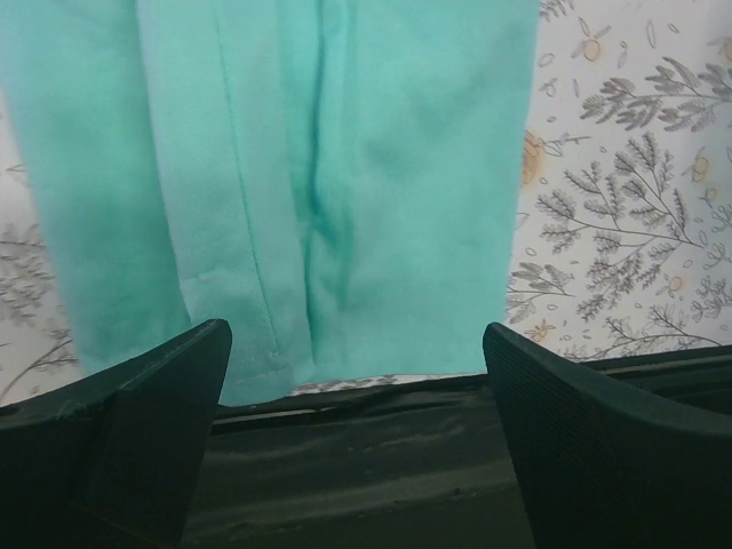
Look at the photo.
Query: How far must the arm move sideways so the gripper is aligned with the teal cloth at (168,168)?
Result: Left 61 millimeters.
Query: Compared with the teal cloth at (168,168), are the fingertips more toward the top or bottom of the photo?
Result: Bottom.
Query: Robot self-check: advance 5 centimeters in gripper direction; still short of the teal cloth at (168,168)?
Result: Nope.
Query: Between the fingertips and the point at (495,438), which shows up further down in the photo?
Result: The point at (495,438).
